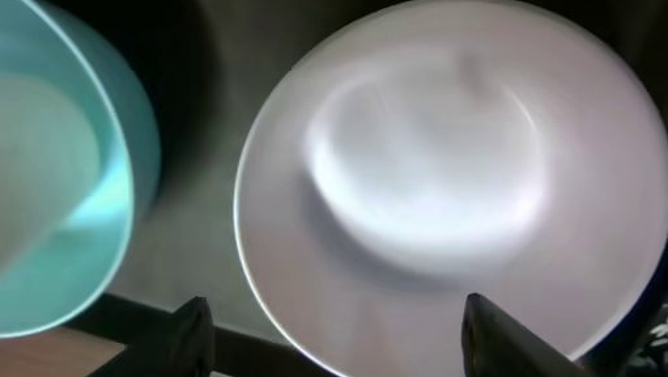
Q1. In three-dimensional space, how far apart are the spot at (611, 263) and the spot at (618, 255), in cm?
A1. Roughly 0.4 centimeters in a straight line.

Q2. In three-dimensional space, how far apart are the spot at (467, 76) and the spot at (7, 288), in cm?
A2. Roughly 18.1 centimeters in a straight line.

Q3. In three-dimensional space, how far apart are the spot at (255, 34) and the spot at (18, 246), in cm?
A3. Roughly 9.9 centimeters in a straight line.

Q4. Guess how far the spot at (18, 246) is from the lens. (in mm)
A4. Roughly 115 millimeters from the viewpoint.

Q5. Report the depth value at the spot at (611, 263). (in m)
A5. 0.130 meters from the camera.

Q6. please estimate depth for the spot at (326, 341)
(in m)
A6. Depth: 0.141 meters.

